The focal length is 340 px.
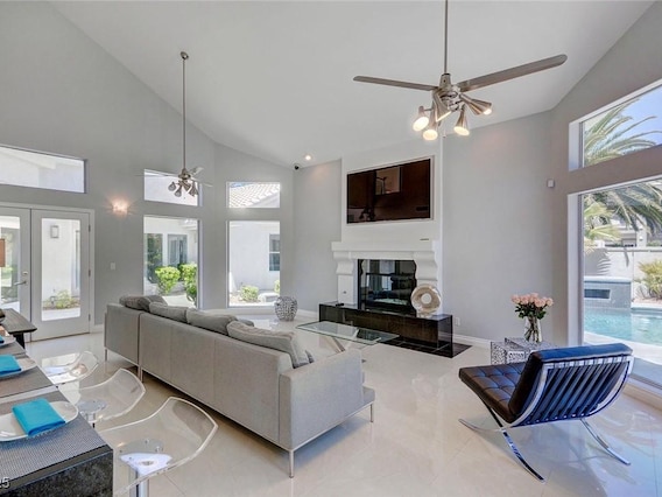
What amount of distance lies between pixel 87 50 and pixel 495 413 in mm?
7407

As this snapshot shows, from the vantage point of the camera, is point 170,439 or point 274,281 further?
point 274,281

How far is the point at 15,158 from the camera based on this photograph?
491 cm

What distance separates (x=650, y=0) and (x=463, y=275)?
3.54 m

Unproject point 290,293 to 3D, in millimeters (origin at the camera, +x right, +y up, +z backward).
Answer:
(-904, -999, -7621)

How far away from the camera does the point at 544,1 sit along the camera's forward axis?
3.27m

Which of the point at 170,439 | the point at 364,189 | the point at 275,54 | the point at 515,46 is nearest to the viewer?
the point at 170,439

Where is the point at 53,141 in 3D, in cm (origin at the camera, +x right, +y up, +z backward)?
(-433, 166, -517)

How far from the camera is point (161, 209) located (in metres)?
6.45

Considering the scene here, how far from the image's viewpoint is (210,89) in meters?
5.62

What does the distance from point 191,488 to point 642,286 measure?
14.6ft

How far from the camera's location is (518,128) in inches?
194

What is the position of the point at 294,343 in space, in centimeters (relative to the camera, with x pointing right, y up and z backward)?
(-26, -66, -237)

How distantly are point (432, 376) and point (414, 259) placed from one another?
2107 mm

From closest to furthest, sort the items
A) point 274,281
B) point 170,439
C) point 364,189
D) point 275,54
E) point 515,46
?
point 170,439
point 515,46
point 275,54
point 364,189
point 274,281

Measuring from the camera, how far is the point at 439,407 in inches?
124

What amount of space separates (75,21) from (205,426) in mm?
6661

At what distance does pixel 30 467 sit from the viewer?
0.82 m

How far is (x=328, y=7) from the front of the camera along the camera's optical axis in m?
3.75

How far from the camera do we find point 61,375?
195cm

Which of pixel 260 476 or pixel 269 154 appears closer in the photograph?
pixel 260 476

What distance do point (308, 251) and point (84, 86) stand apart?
4.86 m

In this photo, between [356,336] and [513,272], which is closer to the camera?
[356,336]
